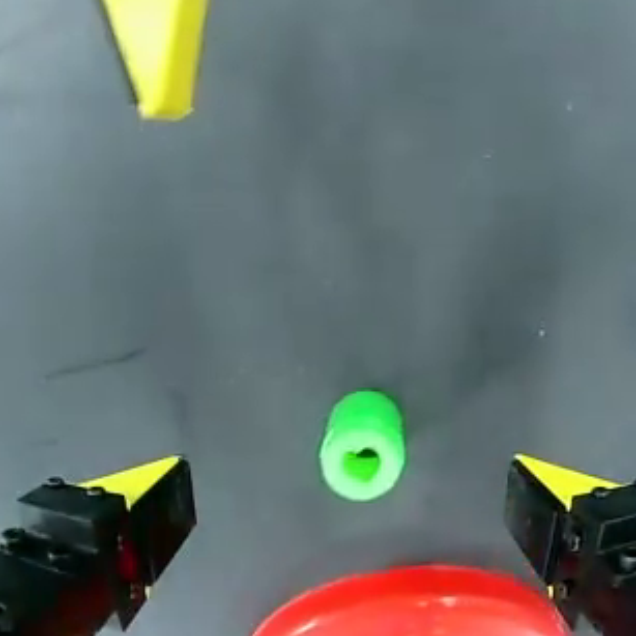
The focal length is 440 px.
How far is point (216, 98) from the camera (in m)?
0.171
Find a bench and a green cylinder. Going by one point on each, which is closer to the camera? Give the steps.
Bench: pixel (556, 139), depth ≈ 16.4 cm
Green cylinder: pixel (363, 442), depth ≈ 11.5 cm
Depths: 11.5 < 16.4
Closer: green cylinder
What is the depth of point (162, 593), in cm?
16.5
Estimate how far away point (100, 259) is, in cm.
17.1
